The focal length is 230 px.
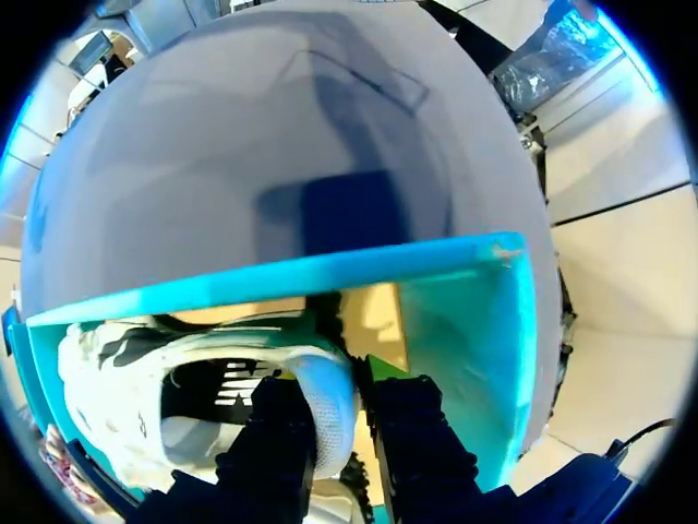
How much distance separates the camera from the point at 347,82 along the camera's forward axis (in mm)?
209

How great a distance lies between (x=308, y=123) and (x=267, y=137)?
1.71 inches

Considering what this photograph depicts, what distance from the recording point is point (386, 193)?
20.0 cm

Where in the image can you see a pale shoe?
(206,376)

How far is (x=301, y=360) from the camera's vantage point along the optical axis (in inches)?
3.13

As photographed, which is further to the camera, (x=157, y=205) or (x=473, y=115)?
(x=473, y=115)

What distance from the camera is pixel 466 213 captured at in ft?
0.67

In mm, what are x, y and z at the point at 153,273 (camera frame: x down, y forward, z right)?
(6, 181, -205)

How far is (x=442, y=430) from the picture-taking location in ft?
0.19

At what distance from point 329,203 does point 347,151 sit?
0.06 meters

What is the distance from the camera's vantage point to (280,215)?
0.19 meters

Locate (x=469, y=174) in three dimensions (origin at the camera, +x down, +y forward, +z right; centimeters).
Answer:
(-10.0, 20.9, 13.1)

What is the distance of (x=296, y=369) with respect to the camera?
0.08 meters

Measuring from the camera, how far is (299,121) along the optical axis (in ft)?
0.66

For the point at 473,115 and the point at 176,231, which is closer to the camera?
the point at 176,231

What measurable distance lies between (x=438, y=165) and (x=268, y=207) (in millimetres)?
172

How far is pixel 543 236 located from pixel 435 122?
0.19 m
